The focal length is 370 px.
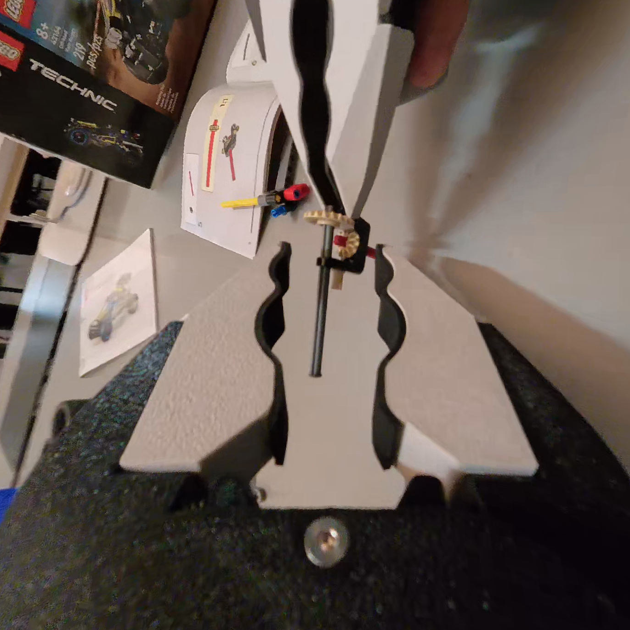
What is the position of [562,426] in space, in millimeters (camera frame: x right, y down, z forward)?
(47, 21, 70)

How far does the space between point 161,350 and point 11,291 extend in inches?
140.88

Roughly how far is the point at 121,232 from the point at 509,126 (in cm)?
36.8

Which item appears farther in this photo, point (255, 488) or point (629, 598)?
point (255, 488)

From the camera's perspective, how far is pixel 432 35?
115 mm

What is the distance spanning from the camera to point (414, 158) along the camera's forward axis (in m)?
0.185

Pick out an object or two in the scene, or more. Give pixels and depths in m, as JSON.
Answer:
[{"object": "dark axle", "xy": [320, 316], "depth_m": 0.147}, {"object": "leaflet", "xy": [118, 314], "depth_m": 0.358}]

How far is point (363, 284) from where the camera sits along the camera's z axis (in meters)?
0.196

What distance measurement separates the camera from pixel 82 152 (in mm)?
305

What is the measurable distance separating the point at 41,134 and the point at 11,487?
1.263 feet

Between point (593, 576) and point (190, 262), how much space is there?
29.6 cm

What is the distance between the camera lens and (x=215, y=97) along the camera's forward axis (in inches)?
10.84

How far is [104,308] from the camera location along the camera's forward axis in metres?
0.376

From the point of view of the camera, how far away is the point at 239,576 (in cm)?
5.0

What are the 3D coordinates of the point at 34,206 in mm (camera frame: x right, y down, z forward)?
(-1026, -406, 1373)

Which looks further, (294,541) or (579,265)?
(579,265)

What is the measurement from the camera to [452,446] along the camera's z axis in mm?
67
